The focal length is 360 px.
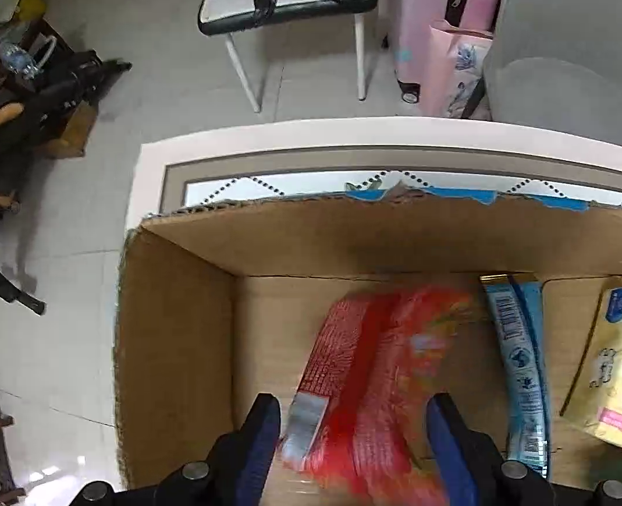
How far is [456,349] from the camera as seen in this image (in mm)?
199

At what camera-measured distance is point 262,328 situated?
0.717ft

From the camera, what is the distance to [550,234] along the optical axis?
0.131 meters

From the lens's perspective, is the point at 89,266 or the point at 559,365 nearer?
the point at 559,365

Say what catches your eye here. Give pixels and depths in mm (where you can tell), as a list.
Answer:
- grey chair (580, 28)
- pink suitcase (423, 15): 680 mm
- red snack bag (376, 377): 166 mm
- open cardboard box (173, 353): 154 mm
- blue packet (519, 364): 172 mm

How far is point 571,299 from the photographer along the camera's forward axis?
0.626 feet

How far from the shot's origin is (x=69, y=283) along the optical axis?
1.118 meters

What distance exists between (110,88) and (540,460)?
1.805 metres

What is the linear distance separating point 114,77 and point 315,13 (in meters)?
1.139

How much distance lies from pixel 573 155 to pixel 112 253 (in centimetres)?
125.9

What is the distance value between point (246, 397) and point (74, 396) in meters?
1.230

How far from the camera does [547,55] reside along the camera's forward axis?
53.4cm

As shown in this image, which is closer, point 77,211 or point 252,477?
point 252,477

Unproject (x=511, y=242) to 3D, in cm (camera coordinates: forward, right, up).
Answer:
(14.6, 9.1, 0.7)

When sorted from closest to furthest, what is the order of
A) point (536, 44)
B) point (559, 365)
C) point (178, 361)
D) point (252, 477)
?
point (252, 477), point (178, 361), point (559, 365), point (536, 44)

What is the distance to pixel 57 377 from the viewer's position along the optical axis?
3.438 feet

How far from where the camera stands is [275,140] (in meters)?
0.257

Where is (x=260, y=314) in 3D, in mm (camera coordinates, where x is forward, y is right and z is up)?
(221, -32, -38)
